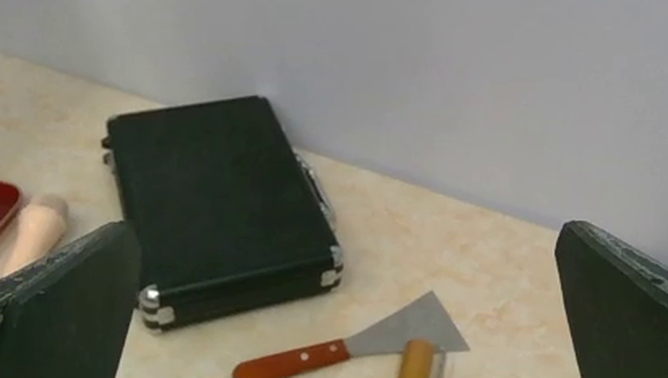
Q: Tell me which of point <46, 145> and point <86, 367> is more distant from the lens.
A: point <46, 145>
Q: Checking: how far is point <646, 224> from my camera right now? Give it in centimeters. Just the number.
A: 84.7
Q: Find the depth of point <297, 292>. Give it in centimeters. Just the number.
A: 75.0
Q: How far into the scene is point <433, 161>, counting from the camera? Give it in centimeters. Just the number.
A: 90.2
Q: What's the z-distance of point <427, 291> from the camera? Give it in centimeters. Just the number.
A: 79.4
Q: what is distance of point <446, 300> to the camera
Give it in centimeters. Just the number.
A: 78.6
